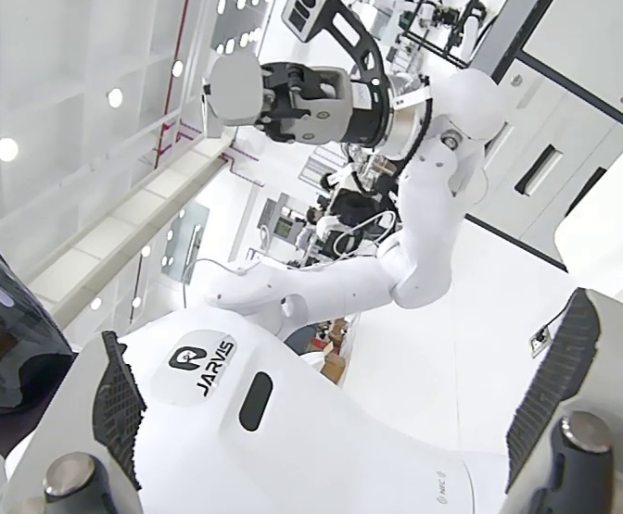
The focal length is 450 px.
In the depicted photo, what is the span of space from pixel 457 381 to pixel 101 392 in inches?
137.40

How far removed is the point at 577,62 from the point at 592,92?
7.0cm

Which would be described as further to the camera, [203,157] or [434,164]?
[203,157]

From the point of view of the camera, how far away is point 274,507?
1.177ft

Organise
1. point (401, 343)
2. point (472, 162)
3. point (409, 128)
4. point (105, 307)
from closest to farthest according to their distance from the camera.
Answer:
point (409, 128) < point (472, 162) < point (401, 343) < point (105, 307)

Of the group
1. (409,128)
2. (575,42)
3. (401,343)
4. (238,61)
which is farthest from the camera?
(401,343)

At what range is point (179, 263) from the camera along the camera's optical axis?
6.362 metres

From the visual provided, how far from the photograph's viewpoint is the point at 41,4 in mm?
4184

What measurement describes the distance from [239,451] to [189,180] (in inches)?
234.63

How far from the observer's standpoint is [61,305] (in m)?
4.518

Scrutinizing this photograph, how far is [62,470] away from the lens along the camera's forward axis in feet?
0.237

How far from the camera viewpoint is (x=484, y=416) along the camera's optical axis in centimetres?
269.4

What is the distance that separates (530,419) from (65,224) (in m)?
5.772

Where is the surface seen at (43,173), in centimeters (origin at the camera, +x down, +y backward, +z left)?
(-81.0, -478.2, 270.8)

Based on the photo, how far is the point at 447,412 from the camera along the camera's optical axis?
3.178 m

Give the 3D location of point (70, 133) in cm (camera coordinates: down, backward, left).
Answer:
(-124.4, -494.6, 250.0)

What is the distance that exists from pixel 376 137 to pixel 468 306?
3550 mm

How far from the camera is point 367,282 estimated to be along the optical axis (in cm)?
59.1

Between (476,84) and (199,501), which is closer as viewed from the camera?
(199,501)

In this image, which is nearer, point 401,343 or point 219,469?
point 219,469

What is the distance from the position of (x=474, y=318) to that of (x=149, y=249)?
440.1cm

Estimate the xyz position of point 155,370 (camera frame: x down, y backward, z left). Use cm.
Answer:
(10.8, -41.9, 14.8)

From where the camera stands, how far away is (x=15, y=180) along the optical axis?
4522 millimetres
